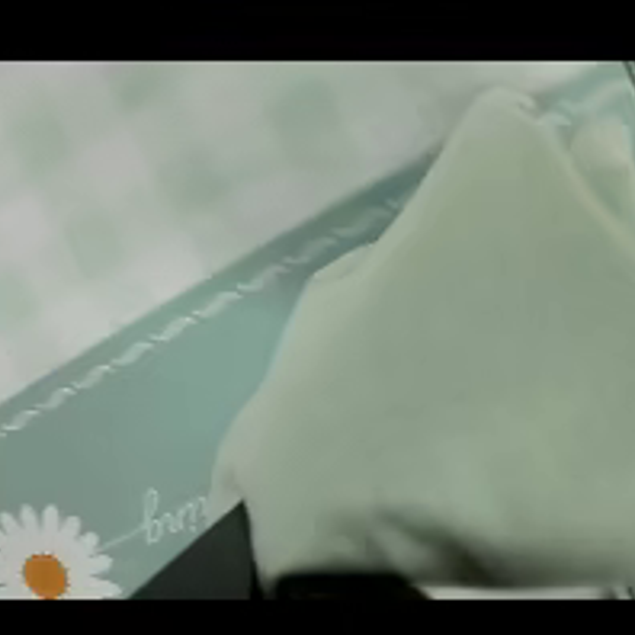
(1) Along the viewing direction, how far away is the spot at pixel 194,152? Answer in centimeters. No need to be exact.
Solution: About 49 cm
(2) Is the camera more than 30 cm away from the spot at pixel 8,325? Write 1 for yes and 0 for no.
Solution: 1
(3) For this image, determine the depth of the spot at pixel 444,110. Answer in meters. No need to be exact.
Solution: About 0.46 m
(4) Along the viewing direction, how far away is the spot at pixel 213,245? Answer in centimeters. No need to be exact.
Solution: About 50 cm
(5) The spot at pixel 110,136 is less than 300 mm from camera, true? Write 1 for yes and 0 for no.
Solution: 0
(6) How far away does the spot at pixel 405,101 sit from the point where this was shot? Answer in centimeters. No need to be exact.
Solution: About 46 cm
